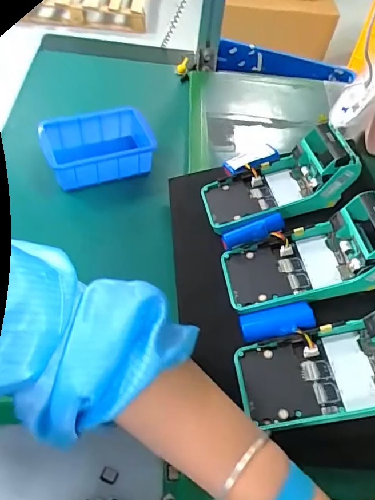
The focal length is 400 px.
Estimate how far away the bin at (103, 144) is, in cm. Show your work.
Edge pixels: (45, 158), (153, 135)
Actual size ≈ 15.7 cm
Size in pixels = √((153 − 45)² + (158 − 135)²) = 110 px
Distance from the camera = focal length × actual size / size in pixels = 400 × 15.7 / 110 = 57.1 cm
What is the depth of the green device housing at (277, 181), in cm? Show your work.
Edge pixels: (211, 227), (352, 150)
Actual size ≈ 18.4 cm
Size in pixels = √((352 − 211)² + (227 − 150)²) = 161 px
Distance from the camera = focal length × actual size / size in pixels = 400 × 18.4 / 161 = 45.7 cm
